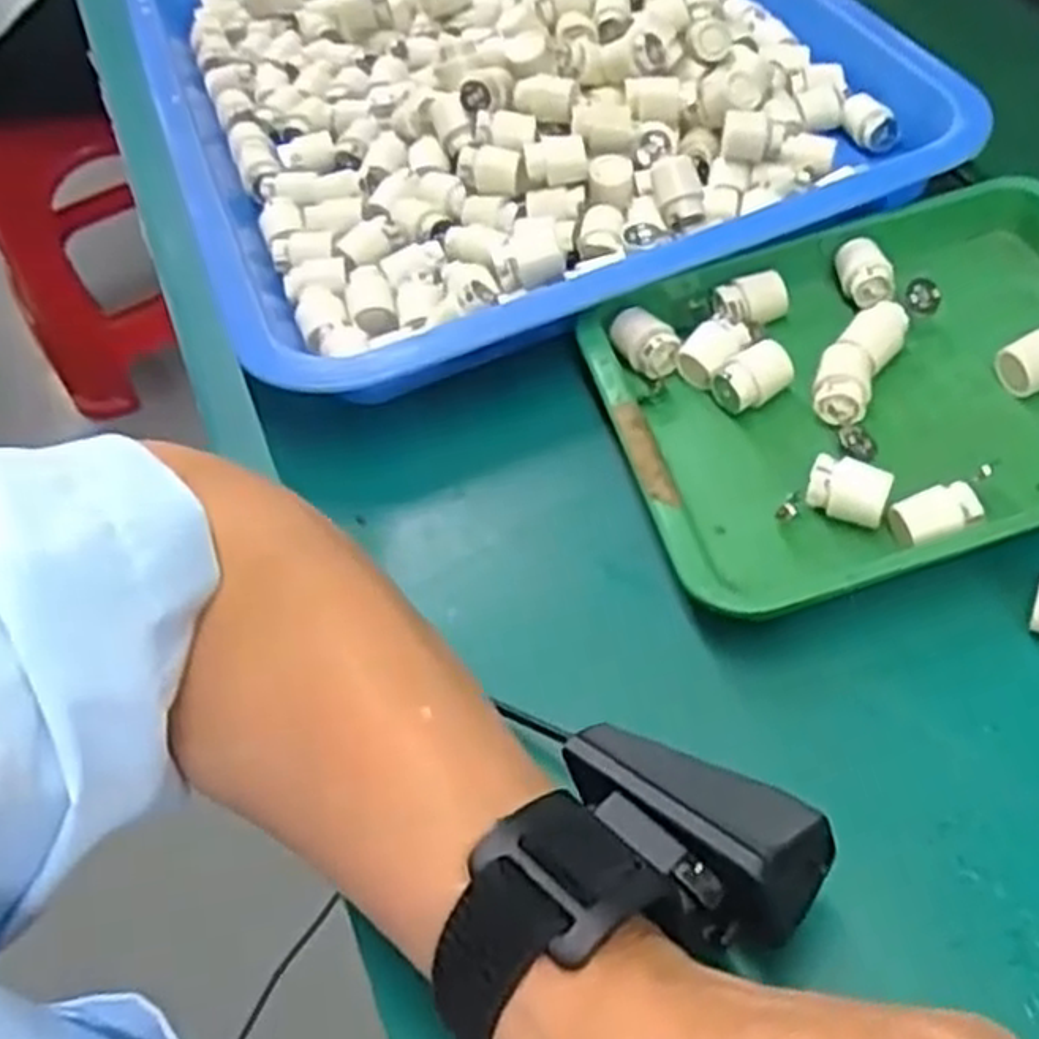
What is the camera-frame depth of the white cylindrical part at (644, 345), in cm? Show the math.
Edges: (611, 320), (676, 368)
Actual size across the view ~ 3.3 cm
Size in the image = sqrt((676 - 611)**2 + (368 - 320)**2) = 81 px
Focal length ~ 1040 px
Distance from the camera = focal length * actual size / size in the image = 1040 * 3.3 / 81 = 42.4 cm
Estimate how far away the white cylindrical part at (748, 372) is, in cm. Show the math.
Edges: (716, 403), (788, 355)
Actual size across the view ~ 3.3 cm
Size in the image = sqrt((788 - 716)**2 + (403 - 355)**2) = 87 px
Distance from the camera = focal length * actual size / size in the image = 1040 * 3.3 / 87 = 39.4 cm
